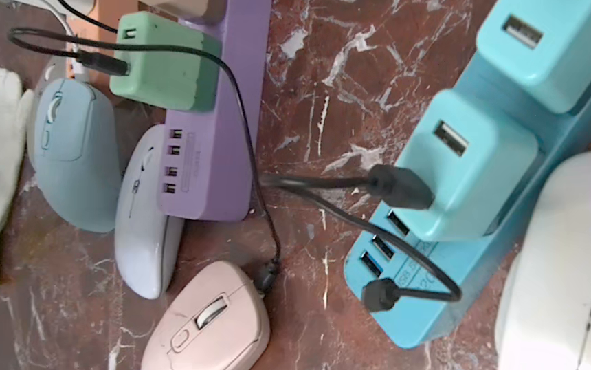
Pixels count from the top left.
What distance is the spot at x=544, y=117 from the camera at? 15.1 cm
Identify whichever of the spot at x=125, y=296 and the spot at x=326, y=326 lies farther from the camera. The spot at x=125, y=296
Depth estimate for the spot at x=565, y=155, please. 15.5 cm
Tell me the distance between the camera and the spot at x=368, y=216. 24.2 cm
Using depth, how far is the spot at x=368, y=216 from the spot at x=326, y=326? 6.0 cm
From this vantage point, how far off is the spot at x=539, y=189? 15.7 cm
